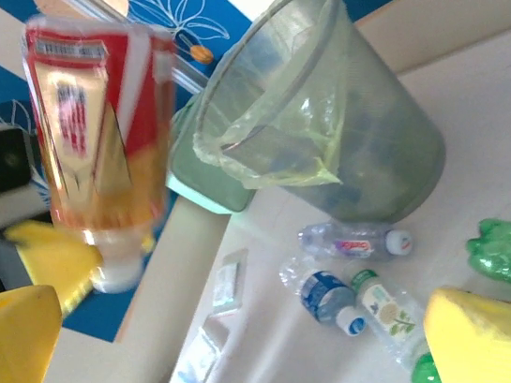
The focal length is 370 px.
How far must the end effector move forward until its tips are level with the green bottle located at [504, 254]? Roughly is fine.
Close to 213 mm.

